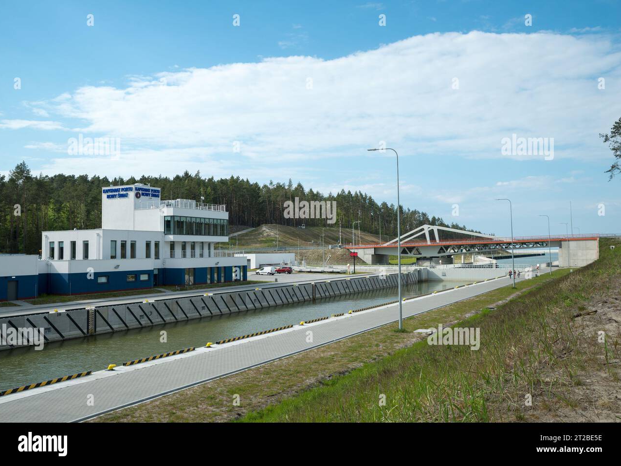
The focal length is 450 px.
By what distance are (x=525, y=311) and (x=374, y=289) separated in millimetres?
46936

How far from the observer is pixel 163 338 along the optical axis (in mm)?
29129

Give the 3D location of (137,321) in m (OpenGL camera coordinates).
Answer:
(-12.64, -6.49, -32.95)

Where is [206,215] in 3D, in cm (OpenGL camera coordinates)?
(-1306, 219, -5652)

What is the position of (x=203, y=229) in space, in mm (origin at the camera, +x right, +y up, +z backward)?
(-13358, 480, -56235)

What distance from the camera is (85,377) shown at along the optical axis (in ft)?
52.3

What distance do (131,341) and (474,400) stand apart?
24.6 meters

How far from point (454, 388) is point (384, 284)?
63.4m

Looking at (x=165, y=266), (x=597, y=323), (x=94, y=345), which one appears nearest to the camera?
(x=597, y=323)

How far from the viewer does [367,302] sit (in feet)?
169

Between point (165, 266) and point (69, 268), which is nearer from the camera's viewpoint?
point (69, 268)

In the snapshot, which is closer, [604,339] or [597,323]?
[604,339]

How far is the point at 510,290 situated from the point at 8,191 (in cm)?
8202

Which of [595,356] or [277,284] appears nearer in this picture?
[595,356]

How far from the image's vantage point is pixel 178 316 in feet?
119

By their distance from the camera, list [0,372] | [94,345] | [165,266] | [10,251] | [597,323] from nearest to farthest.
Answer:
1. [597,323]
2. [0,372]
3. [94,345]
4. [165,266]
5. [10,251]

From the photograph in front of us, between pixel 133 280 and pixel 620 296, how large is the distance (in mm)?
40800

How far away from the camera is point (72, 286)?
39.5m

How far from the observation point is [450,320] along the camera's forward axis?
94.7 feet

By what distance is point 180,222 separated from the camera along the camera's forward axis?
52.7 metres

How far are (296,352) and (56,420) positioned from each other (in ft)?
33.2

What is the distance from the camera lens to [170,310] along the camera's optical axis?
118ft

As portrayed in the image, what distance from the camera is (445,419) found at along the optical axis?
26.8 feet
